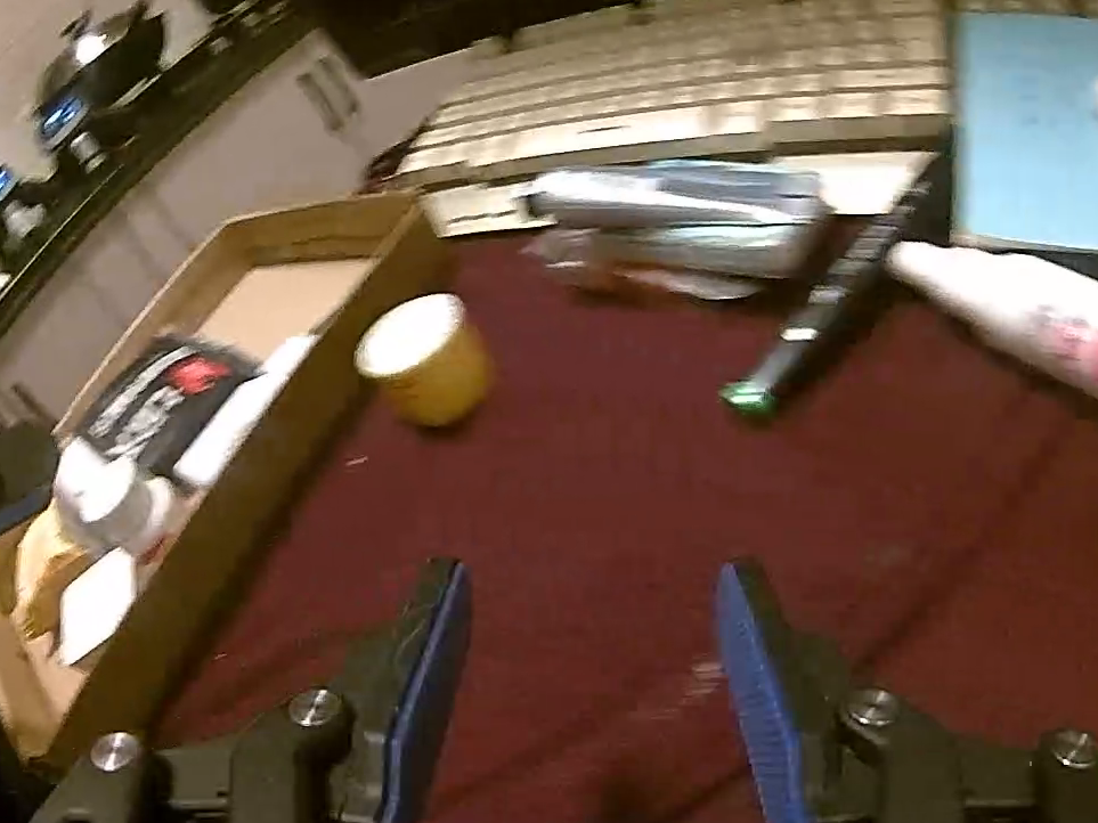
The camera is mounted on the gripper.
Cutting away the image from the bottom up, is the white tube gone before the blue notebook?
[A] yes [B] no
Answer: [A]
A list sorted from nearest to farthest from the camera puts the yellow jar before the white tube. Is that order wrong or correct?
[A] wrong [B] correct
Answer: [A]
Counting sideways only, which of the yellow jar or the white tube sits farther from the left side of the frame?
[A] the yellow jar [B] the white tube
Answer: [B]
Taking x as the pixel column, increasing rightward, which object would argmin over x return: the white tube or the yellow jar?
[A] the yellow jar [B] the white tube
Answer: [A]
If you crop this photo a little at a time from the bottom edge, which of the yellow jar or the blue notebook gets cut off first?
[A] the yellow jar [B] the blue notebook
Answer: [A]
